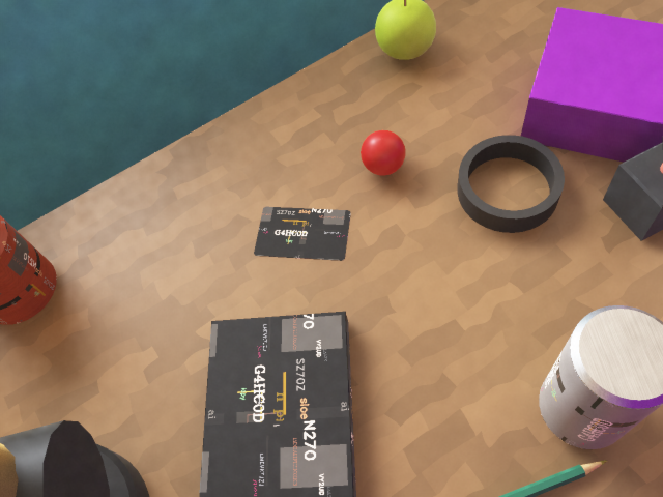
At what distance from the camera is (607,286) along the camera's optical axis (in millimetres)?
532

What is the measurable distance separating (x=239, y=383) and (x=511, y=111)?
378 mm

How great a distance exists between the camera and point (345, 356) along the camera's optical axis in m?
0.502

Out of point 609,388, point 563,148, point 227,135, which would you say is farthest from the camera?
point 227,135

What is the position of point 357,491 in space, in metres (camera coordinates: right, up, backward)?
(0.020, -0.183, -0.475)

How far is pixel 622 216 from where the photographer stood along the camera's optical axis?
55.6 centimetres

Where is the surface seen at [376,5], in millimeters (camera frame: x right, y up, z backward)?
(82, 440, -1139)

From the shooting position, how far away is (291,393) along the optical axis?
1.613 ft

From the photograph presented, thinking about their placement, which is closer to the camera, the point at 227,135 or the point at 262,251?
the point at 262,251

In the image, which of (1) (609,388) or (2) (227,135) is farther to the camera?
(2) (227,135)

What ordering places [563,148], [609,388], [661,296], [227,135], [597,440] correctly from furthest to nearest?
1. [227,135]
2. [563,148]
3. [661,296]
4. [597,440]
5. [609,388]

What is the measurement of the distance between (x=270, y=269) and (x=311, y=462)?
7.20 inches

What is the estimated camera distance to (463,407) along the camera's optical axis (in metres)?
0.496

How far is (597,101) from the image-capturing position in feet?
1.812

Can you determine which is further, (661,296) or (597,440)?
(661,296)

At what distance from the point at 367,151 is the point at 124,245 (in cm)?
25.0

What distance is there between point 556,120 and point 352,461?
0.352 metres

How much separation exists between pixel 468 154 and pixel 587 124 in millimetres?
107

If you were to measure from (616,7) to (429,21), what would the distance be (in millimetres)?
219

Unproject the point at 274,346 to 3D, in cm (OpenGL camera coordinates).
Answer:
(-4.7, -8.0, -51.3)

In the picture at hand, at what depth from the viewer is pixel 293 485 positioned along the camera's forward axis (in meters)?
0.458

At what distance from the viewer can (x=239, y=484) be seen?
463mm

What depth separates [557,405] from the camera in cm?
43.7
